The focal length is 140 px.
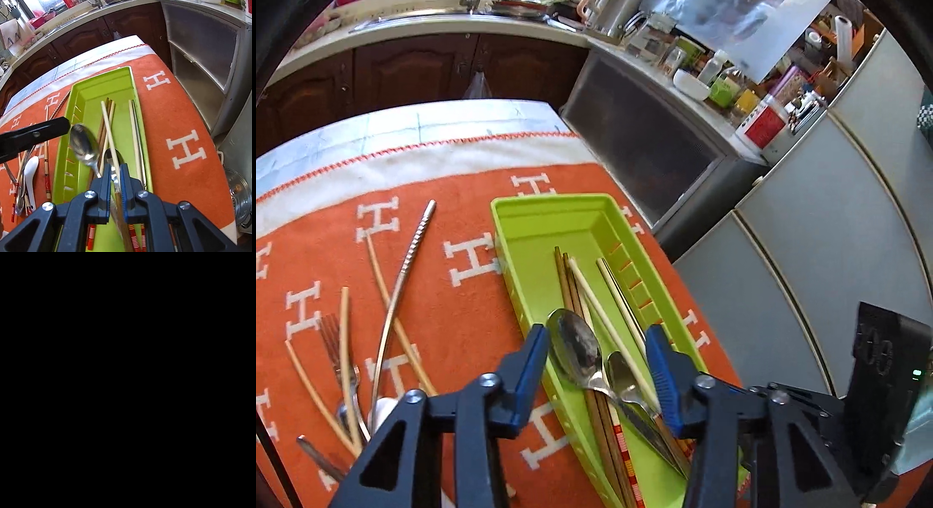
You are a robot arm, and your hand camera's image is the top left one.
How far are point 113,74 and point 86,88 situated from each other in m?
0.06

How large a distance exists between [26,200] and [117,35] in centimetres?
90.6

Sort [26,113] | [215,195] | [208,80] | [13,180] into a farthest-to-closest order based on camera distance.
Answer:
[208,80] → [26,113] → [13,180] → [215,195]

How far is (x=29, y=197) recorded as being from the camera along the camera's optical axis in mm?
179

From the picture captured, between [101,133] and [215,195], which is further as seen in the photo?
[101,133]

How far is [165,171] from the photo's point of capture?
16.3 centimetres

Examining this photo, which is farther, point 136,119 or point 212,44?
point 212,44

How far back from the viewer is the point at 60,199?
139 mm

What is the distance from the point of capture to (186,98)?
213 millimetres

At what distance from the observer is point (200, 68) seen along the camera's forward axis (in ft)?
1.80

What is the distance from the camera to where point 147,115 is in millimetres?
216

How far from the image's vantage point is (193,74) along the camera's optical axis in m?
0.69

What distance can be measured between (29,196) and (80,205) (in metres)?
0.21

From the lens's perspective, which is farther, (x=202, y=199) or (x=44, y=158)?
(x=44, y=158)

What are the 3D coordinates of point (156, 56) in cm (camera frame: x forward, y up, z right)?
(30.5, 17.2, 7.8)

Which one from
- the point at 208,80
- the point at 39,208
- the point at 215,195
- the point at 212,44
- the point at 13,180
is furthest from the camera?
the point at 208,80

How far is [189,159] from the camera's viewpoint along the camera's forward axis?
0.16m

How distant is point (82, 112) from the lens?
0.831 ft

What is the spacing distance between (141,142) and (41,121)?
257mm

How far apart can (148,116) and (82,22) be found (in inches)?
30.45

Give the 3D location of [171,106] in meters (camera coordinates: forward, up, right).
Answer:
(0.213, 0.032, 0.075)

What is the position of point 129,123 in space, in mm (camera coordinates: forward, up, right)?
(214, 5, 6)

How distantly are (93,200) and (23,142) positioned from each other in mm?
79
